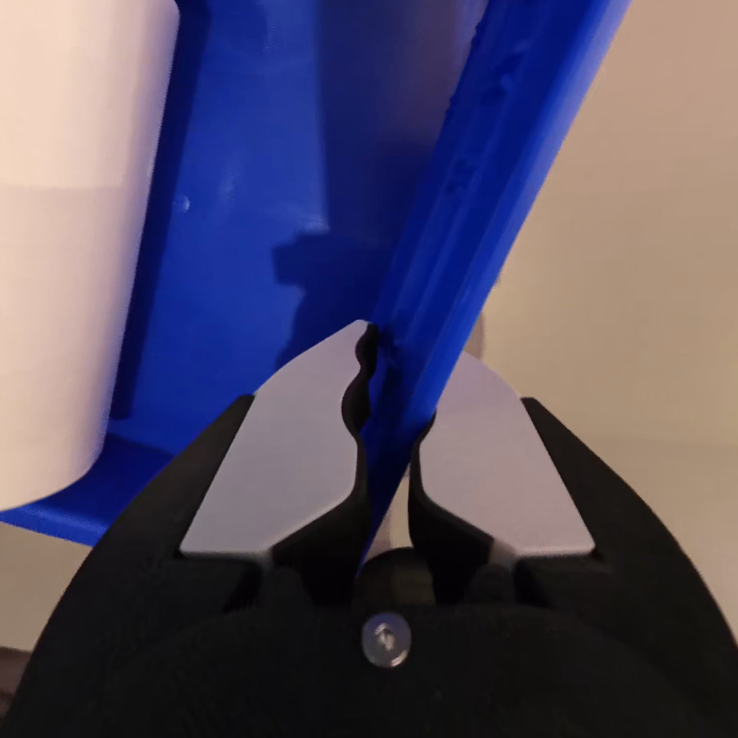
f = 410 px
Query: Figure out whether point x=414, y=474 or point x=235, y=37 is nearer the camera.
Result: point x=414, y=474
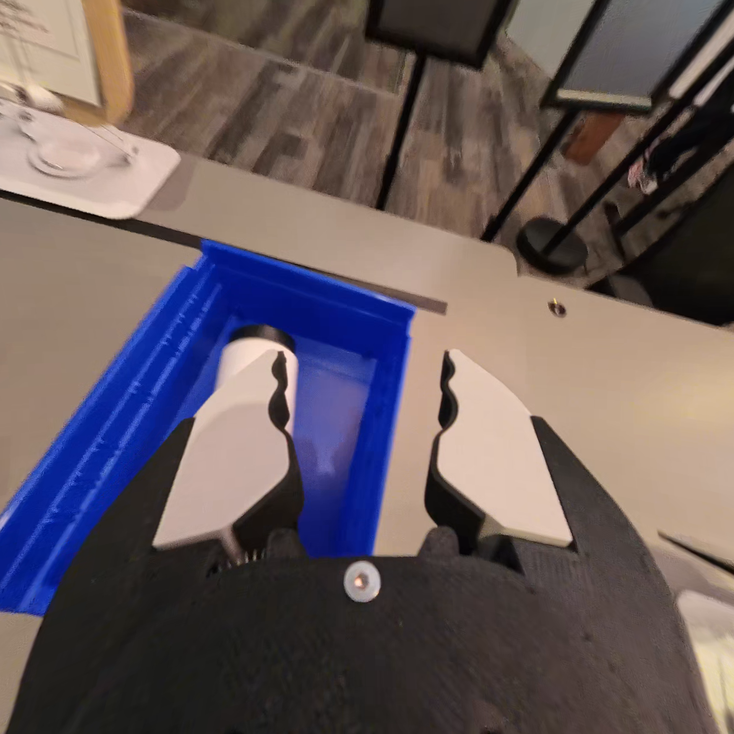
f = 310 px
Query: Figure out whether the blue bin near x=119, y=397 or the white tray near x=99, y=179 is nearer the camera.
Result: blue bin
